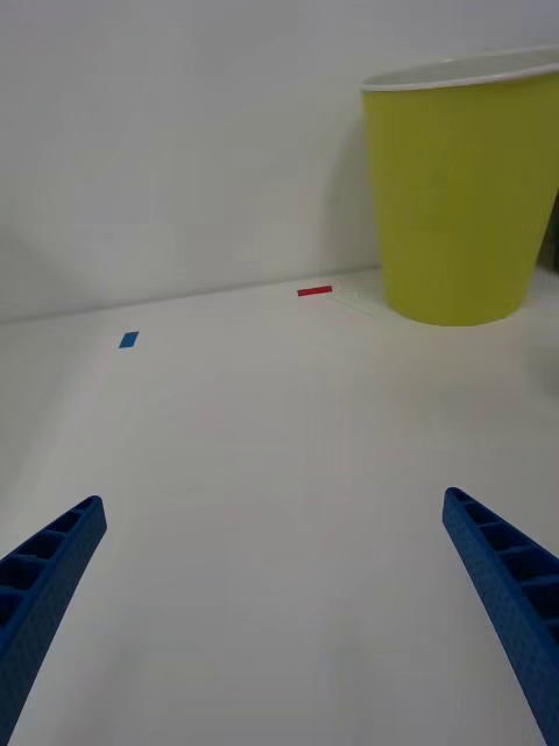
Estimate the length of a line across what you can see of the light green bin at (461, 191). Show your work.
Physical size ≈ 28.6 cm
Opposite edges: (459, 60), (481, 325)
Size in the image = √((481 − 459)² + (325 − 60)²) = 266 px
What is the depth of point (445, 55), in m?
0.492
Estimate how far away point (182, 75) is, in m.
0.495
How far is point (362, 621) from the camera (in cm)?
24.3
